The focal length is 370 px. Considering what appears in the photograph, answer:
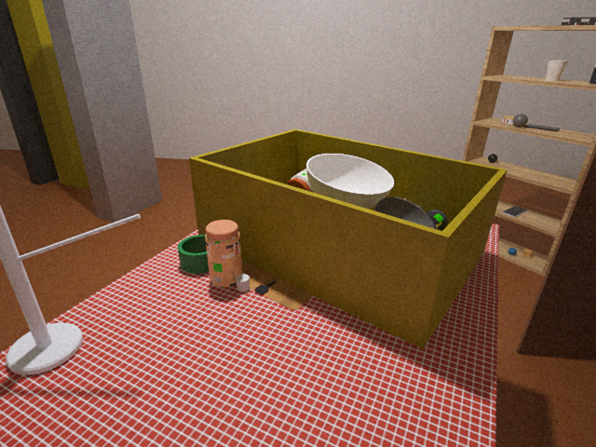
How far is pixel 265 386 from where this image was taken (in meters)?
0.562

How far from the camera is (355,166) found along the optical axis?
33.58 inches

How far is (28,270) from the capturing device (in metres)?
1.895

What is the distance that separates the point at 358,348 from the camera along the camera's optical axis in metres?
0.633

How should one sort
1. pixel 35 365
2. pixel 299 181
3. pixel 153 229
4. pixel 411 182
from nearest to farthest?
pixel 35 365
pixel 299 181
pixel 411 182
pixel 153 229

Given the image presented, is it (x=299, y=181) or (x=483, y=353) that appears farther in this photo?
(x=299, y=181)

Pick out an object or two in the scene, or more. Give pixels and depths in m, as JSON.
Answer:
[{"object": "bowl", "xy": [348, 179], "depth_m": 0.856}, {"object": "jar", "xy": [223, 252], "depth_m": 0.734}]

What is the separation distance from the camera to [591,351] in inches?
55.18

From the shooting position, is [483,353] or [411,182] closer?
[483,353]

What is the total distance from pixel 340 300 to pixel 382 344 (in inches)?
4.53

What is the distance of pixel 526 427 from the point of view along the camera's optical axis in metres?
1.165

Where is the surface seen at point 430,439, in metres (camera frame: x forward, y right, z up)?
(0.492, 0.177, -0.288)

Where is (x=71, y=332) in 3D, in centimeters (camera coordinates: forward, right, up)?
(63.8, -39.2, -18.9)

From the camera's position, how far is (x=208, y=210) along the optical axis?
2.912 ft

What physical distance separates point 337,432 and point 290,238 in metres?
0.358

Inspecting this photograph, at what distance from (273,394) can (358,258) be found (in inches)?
10.29

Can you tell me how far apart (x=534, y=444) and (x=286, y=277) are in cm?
98.1

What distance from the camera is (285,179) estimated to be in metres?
1.156
